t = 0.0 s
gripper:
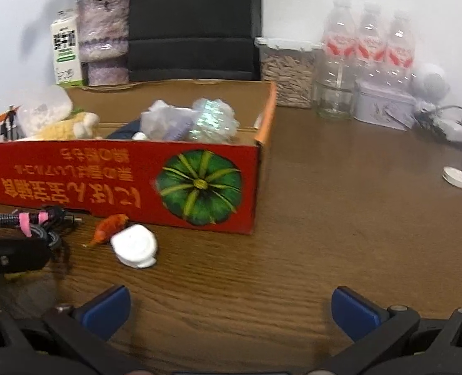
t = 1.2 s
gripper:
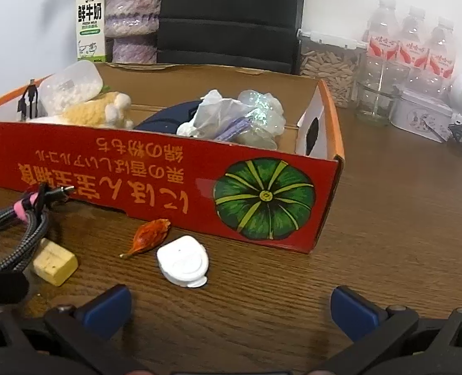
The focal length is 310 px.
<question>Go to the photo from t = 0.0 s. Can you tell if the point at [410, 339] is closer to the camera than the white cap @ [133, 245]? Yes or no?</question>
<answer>yes</answer>
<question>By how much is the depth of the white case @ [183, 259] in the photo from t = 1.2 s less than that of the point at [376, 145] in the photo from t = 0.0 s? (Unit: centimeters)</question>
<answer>23.1 centimetres</answer>
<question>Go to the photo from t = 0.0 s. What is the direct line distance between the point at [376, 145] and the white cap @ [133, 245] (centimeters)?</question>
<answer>~35.4 centimetres</answer>
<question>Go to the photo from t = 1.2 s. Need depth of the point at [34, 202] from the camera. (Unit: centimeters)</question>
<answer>~18.2 centimetres</answer>
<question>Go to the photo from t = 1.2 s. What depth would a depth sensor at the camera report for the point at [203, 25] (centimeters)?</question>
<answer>~50.9 centimetres</answer>
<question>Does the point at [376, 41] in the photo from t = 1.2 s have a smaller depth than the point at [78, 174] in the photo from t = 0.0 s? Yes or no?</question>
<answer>no</answer>
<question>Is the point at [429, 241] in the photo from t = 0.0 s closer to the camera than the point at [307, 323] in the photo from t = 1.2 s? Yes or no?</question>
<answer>no</answer>
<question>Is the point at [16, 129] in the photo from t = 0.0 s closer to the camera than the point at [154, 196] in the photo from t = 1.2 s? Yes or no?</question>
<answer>no</answer>
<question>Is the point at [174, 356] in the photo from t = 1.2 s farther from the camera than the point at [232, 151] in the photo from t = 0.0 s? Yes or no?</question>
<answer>no</answer>
